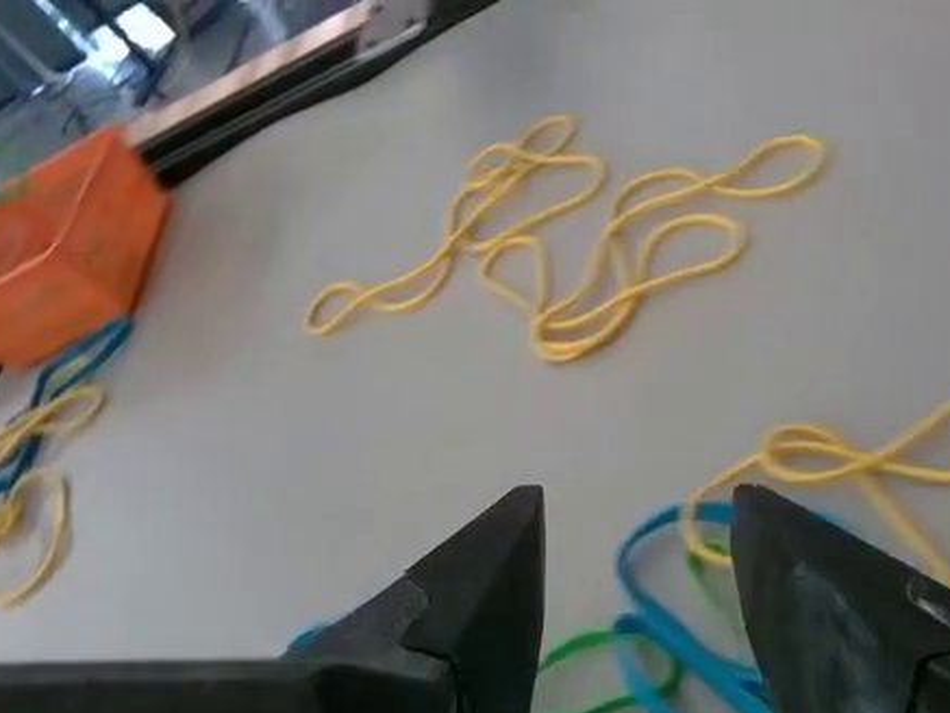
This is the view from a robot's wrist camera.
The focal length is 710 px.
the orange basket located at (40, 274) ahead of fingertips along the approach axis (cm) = 28.3
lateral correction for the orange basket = left
